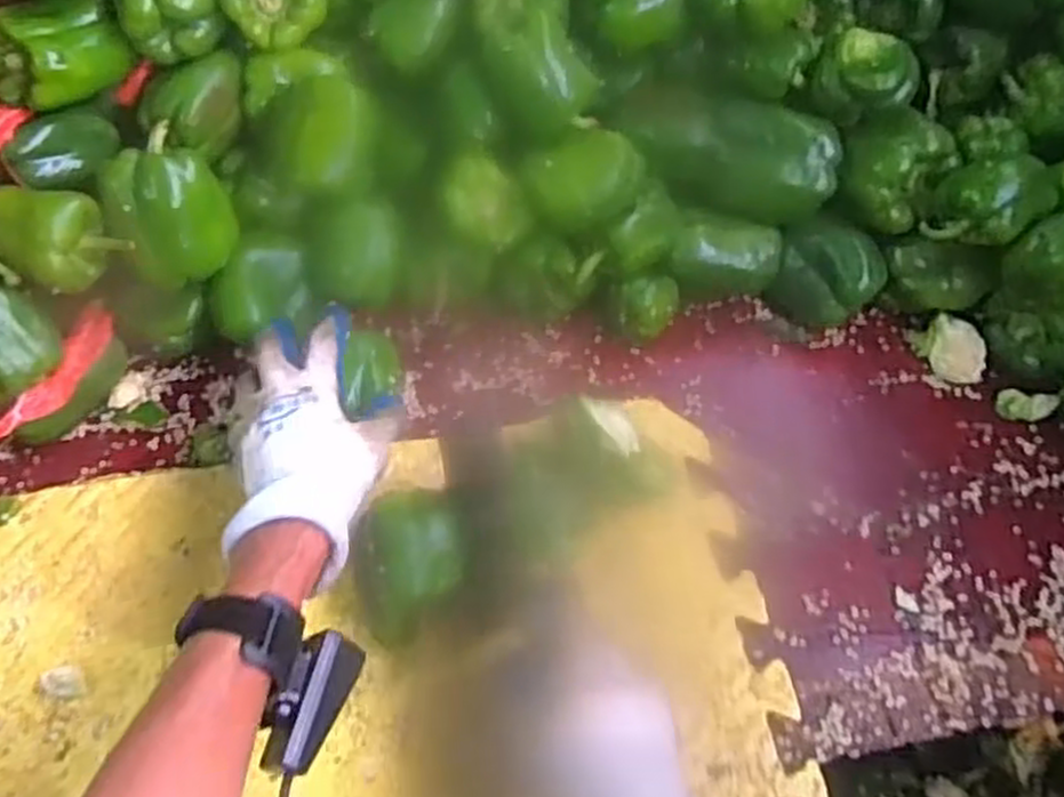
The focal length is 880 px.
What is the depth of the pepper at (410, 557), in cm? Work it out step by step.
Endpoints: (407, 489), (407, 642)
Physical span ≈ 9.4 cm
Span in the image = 642 − 489 = 153 px
Depth = focal length × physical span / span in the image = 880 × 9.4 / 153 = 54.1 cm
